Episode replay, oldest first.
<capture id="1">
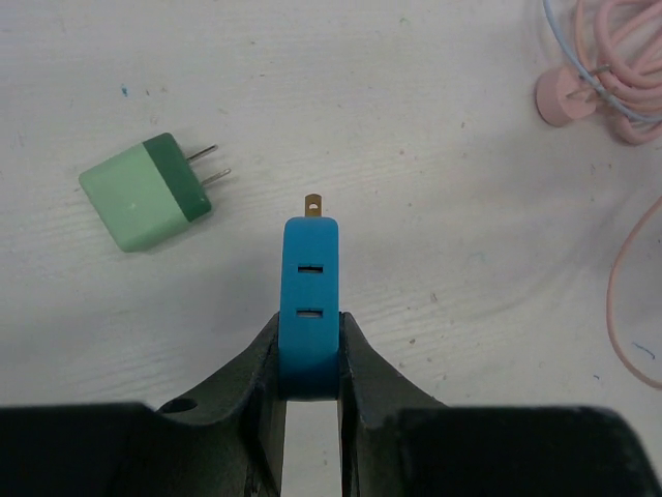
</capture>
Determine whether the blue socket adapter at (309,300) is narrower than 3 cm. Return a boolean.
true
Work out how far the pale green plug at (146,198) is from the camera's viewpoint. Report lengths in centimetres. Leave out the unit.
17.6
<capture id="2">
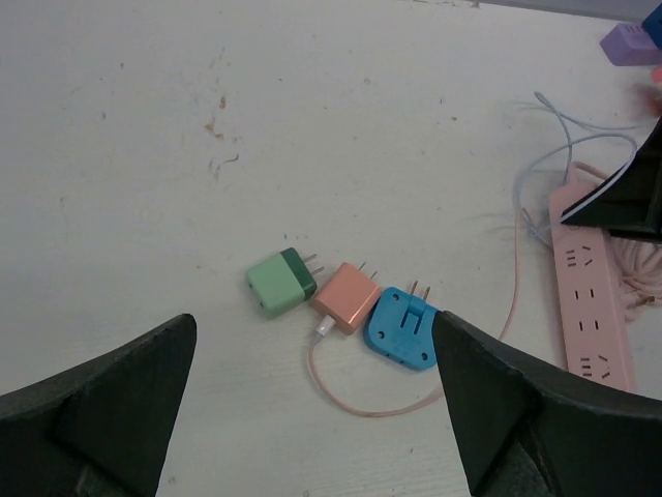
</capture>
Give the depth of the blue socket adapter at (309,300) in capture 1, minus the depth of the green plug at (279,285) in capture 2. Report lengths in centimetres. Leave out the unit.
-19.8
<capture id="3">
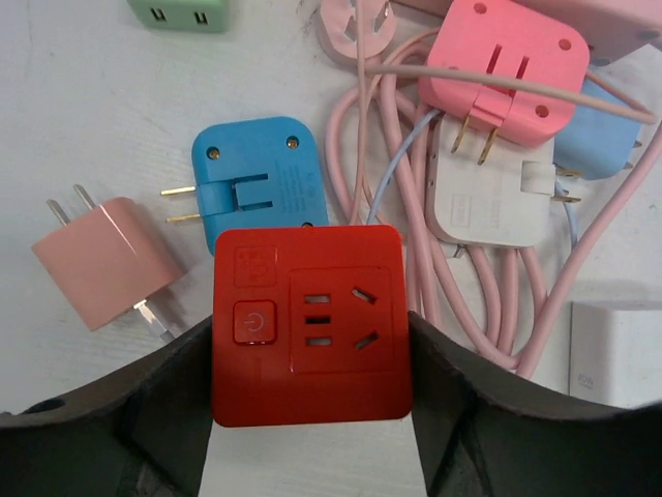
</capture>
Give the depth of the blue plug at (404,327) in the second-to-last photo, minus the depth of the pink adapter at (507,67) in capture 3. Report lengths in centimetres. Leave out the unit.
16.3
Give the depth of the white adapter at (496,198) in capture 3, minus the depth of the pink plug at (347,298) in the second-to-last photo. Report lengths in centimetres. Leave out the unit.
-13.8
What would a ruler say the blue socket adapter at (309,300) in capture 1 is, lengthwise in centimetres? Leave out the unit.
5.2
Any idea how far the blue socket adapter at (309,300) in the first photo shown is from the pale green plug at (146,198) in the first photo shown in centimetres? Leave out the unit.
10.5
